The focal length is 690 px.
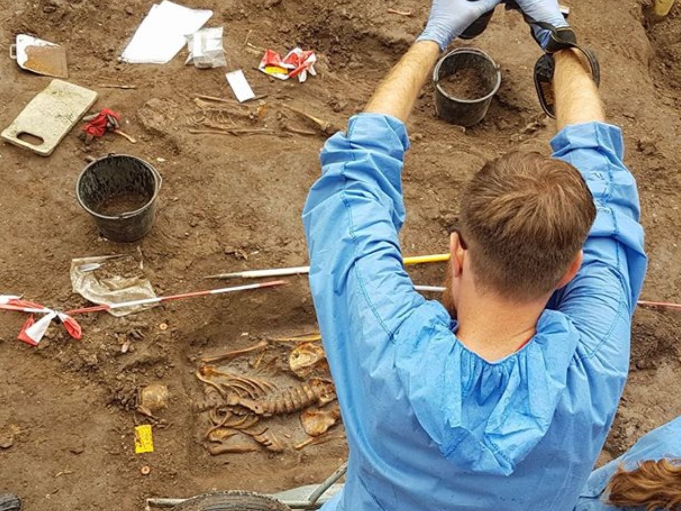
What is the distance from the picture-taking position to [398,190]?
2.62m

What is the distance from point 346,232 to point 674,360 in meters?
3.97

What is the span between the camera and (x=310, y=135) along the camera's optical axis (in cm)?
618

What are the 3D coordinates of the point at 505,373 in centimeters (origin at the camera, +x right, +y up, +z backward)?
(46, -33, -195)

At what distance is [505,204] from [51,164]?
4.48 meters

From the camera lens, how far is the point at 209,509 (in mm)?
3109

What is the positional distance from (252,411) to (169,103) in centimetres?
290

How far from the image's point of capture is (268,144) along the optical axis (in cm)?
599

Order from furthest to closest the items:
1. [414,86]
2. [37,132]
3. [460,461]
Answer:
[37,132] > [414,86] > [460,461]

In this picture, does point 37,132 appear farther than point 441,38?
Yes

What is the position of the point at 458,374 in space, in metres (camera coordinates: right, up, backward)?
(0.32, -0.33, -1.92)

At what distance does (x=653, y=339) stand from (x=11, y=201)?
5.04m

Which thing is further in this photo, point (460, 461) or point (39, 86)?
point (39, 86)

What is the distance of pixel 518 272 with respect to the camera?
206cm

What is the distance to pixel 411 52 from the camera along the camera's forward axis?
3222 millimetres

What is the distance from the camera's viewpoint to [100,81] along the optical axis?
20.2 feet

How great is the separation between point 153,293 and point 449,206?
253cm

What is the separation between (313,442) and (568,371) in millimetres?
3059

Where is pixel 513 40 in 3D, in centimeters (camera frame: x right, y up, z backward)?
(168, 209, -711)

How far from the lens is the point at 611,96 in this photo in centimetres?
673

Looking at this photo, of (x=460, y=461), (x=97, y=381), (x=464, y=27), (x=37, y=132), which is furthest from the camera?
(x=37, y=132)

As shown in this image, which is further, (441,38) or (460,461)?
(441,38)

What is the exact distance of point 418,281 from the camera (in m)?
5.48
